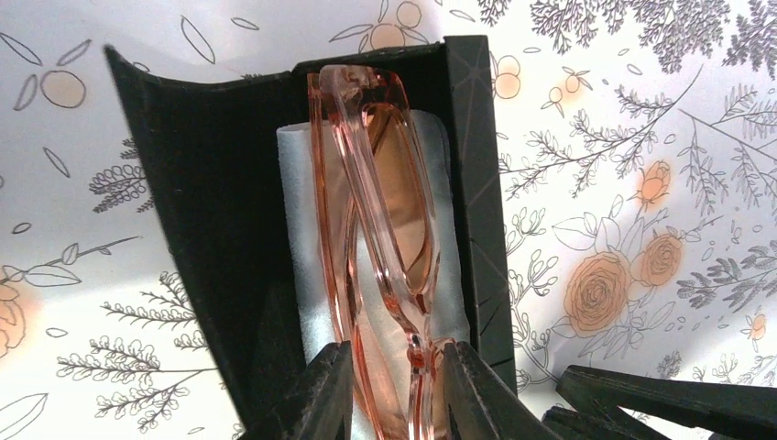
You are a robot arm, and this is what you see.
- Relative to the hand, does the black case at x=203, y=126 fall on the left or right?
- Left
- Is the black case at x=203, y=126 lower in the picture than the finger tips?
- No
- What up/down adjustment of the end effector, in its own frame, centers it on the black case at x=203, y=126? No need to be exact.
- Up: 5 cm
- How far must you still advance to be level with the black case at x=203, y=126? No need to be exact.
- About 3 cm
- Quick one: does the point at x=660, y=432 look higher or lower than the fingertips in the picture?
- Lower
